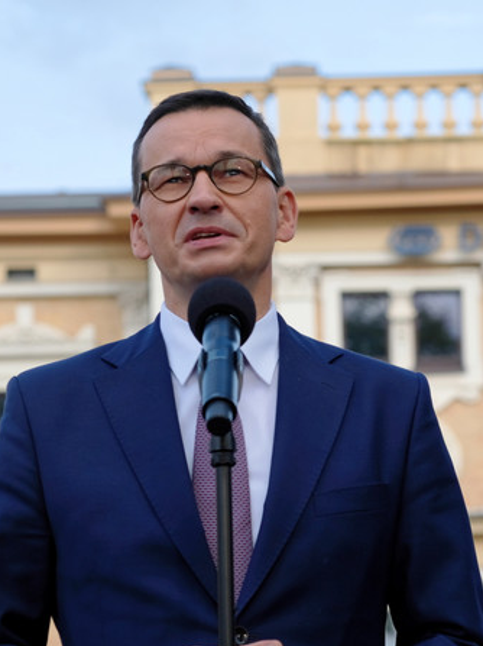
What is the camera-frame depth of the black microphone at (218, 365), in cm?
254.3
